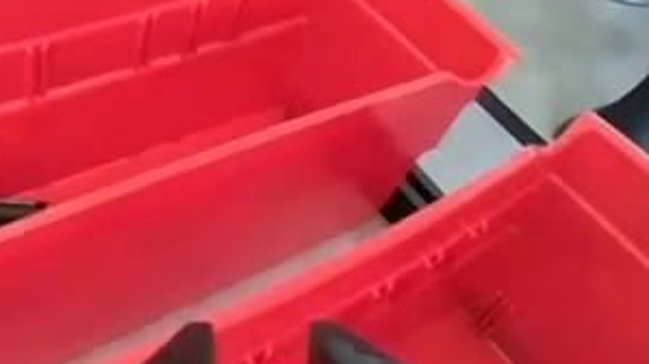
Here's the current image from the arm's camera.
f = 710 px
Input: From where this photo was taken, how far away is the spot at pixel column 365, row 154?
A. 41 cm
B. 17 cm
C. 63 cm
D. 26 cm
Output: D.
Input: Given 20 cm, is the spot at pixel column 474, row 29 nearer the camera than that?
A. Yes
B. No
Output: B.
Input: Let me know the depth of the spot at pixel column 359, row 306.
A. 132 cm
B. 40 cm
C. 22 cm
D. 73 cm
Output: C.
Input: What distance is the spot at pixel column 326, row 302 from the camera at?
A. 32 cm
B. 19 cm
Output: B.
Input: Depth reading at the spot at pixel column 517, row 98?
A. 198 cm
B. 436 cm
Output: A.
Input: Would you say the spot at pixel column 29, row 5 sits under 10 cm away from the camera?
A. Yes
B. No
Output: B.
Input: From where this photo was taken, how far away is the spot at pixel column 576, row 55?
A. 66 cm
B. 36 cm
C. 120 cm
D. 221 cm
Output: D.
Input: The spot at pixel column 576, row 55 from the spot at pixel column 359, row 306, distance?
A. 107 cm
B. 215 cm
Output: B.
